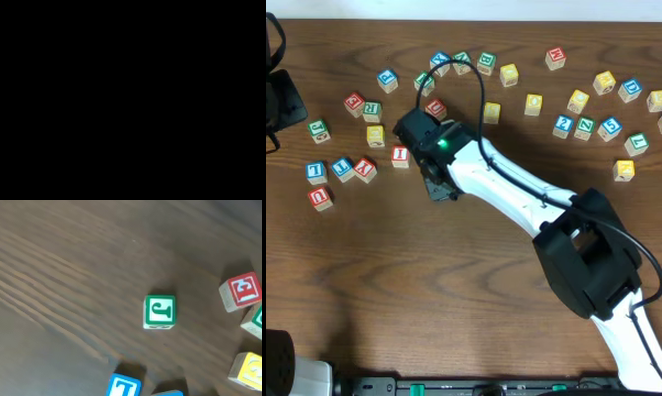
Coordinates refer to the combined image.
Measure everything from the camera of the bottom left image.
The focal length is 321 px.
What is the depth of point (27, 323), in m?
0.355
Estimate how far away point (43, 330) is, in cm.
35.3
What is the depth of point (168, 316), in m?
0.320
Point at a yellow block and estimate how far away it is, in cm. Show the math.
Position in the image: (253, 370)
Opposite edges: (246, 386), (258, 355)
Span in pixels = sqrt((258 - 246)^2 + (386 - 355)^2) = 33 px
Physical span ≈ 3.3 cm
Depth = focal length * physical span / span in pixels = 321 * 3.3 / 33 = 32.1 cm
